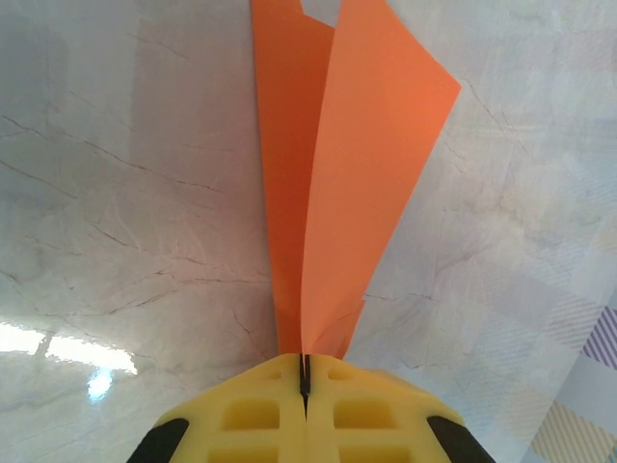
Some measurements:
Check whether the paper at (357,103) lies right of the TCP. (Y/N) Y
Estimate depth: the paper at (357,103). Use cm. Answer in a sentence. It's about 15.5 centimetres away.
Looking at the wrist feed, should the fingers be moved up or down to point at the paper at (357,103)? Answer in a sentence. The gripper should go up.
